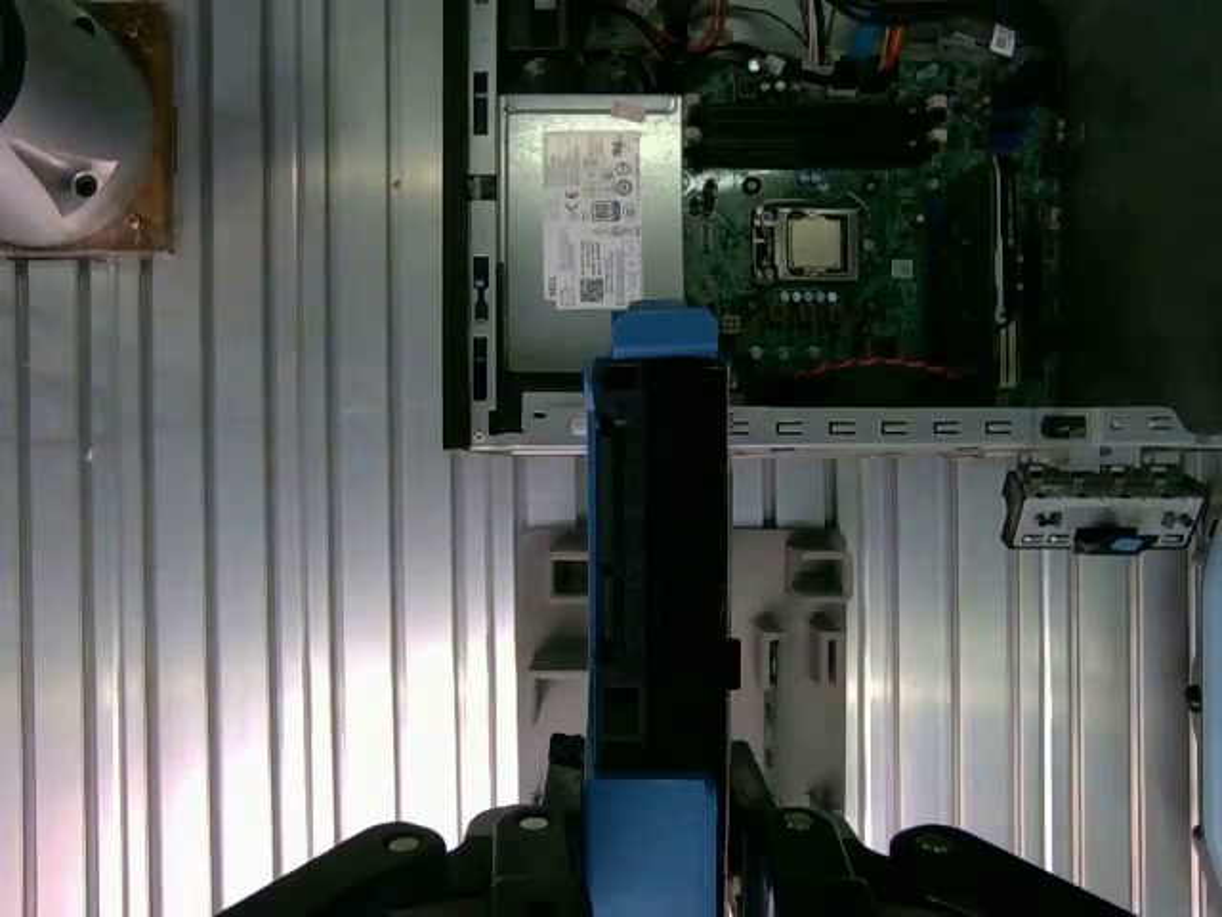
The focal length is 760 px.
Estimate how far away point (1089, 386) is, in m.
0.445
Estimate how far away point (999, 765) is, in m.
0.490
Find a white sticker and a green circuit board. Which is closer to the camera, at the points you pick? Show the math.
White sticker: at (592, 170), depth ≈ 32.4 cm
Green circuit board: at (919, 300), depth ≈ 46.7 cm
Comparison: 32.4 < 46.7
Closer: white sticker
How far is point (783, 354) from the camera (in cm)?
46.2
